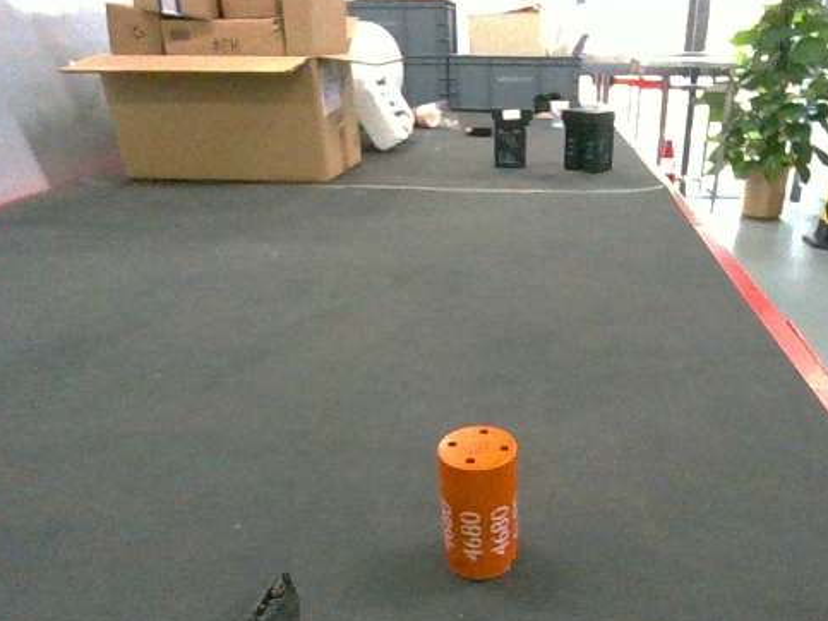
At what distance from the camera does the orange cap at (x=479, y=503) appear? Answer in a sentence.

Looking through the camera, the orange cap at (x=479, y=503) is about 37.3 centimeters away.

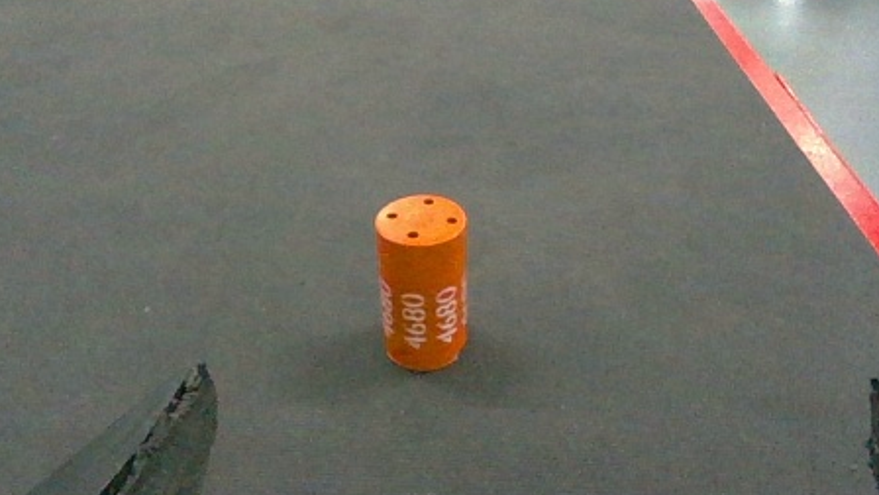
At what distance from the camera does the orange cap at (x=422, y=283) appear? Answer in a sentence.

Looking through the camera, the orange cap at (x=422, y=283) is about 37.5 centimeters away.

